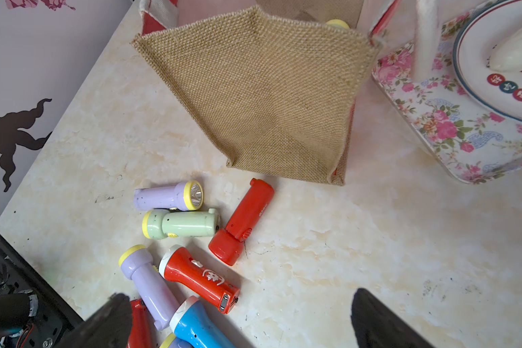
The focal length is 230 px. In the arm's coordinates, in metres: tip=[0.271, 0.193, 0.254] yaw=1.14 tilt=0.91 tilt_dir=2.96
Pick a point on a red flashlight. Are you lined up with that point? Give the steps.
Red flashlight: at (225, 246)
Going straight down, the gripper lands at: (295, 290)
Gap right in the image ≈ -0.087 m
Gap up in the image ≈ 0.051 m
Image right, in the arm's axes = (cos(yaw), sin(yaw)) = (cos(1.14), sin(1.14)) = (0.418, 0.909)
Image up, in the arm's axes = (-sin(yaw), cos(yaw)) = (-0.909, 0.418)
Move = gap right × image right + gap up × image up = -0.087 × (0.418, 0.909) + 0.051 × (-0.909, 0.418) = (-0.083, -0.058) m
Goal = tip + move = (0.271, 0.193) + (-0.083, -0.058) = (0.188, 0.135) m
Distance to move = √((-0.083)² + (-0.058)²) = 0.101 m
Lined up (within 0.02 m)? 0.101 ≥ 0.02, so no
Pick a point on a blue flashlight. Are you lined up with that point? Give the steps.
Blue flashlight: at (192, 326)
Going straight down, the gripper lands at: (295, 290)
Gap right in the image ≈ -0.132 m
Gap up in the image ≈ -0.041 m
Image right, in the arm's axes = (cos(yaw), sin(yaw)) = (cos(1.14), sin(1.14)) = (0.418, 0.909)
Image up, in the arm's axes = (-sin(yaw), cos(yaw)) = (-0.909, 0.418)
Move = gap right × image right + gap up × image up = -0.132 × (0.418, 0.909) + (-0.041) × (-0.909, 0.418) = (-0.018, -0.137) m
Goal = tip + move = (0.271, 0.193) + (-0.018, -0.137) = (0.253, 0.056) m
Distance to move = √((-0.018)² + (-0.137)²) = 0.138 m
Lined up (within 0.02 m)? 0.138 ≥ 0.02, so no
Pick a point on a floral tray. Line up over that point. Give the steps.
Floral tray: at (484, 145)
Going straight down, the gripper lands at: (295, 290)
Gap right in the image ≈ 0.254 m
Gap up in the image ≈ 0.163 m
Image right, in the arm's axes = (cos(yaw), sin(yaw)) = (cos(1.14), sin(1.14)) = (0.418, 0.909)
Image up, in the arm's axes = (-sin(yaw), cos(yaw)) = (-0.909, 0.418)
Move = gap right × image right + gap up × image up = 0.254 × (0.418, 0.909) + 0.163 × (-0.909, 0.418) = (-0.042, 0.299) m
Goal = tip + move = (0.271, 0.193) + (-0.042, 0.299) = (0.229, 0.492) m
Distance to move = √((-0.042)² + 0.299²) = 0.302 m
Lined up before moving (within 0.02 m)? 0.302 ≥ 0.02, so no
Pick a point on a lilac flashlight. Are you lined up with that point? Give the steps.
Lilac flashlight: at (183, 197)
Going straight down, the gripper lands at: (295, 290)
Gap right in the image ≈ -0.158 m
Gap up in the image ≈ 0.122 m
Image right, in the arm's axes = (cos(yaw), sin(yaw)) = (cos(1.14), sin(1.14)) = (0.418, 0.909)
Image up, in the arm's axes = (-sin(yaw), cos(yaw)) = (-0.909, 0.418)
Move = gap right × image right + gap up × image up = -0.158 × (0.418, 0.909) + 0.122 × (-0.909, 0.418) = (-0.177, -0.093) m
Goal = tip + move = (0.271, 0.193) + (-0.177, -0.093) = (0.094, 0.100) m
Distance to move = √((-0.177)² + (-0.093)²) = 0.200 m
Lined up (within 0.02 m)? 0.200 ≥ 0.02, so no
